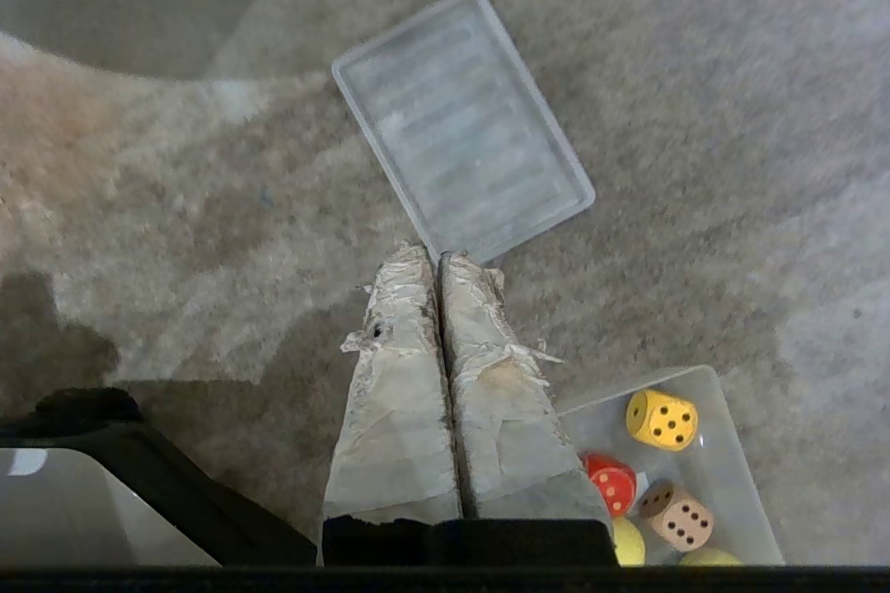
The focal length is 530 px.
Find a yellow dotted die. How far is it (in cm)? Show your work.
Pixel: (662, 418)
Edges: (652, 445), (669, 395)
Size in pixels = √((669 − 652)² + (445 − 395)²) = 53 px
Real size ≈ 5.2 cm
Distance from the camera = focal length × real size ÷ size in pixels = 530 × 5.2 ÷ 53 = 52.0 cm
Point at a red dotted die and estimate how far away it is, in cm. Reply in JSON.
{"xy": [611, 481], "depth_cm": 51.5}
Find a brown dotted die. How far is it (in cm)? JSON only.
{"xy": [676, 515], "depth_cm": 51.1}
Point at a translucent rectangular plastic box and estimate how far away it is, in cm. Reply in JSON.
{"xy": [731, 462], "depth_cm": 50.7}
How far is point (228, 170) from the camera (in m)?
0.595
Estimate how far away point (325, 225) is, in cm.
58.7
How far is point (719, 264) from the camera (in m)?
0.564
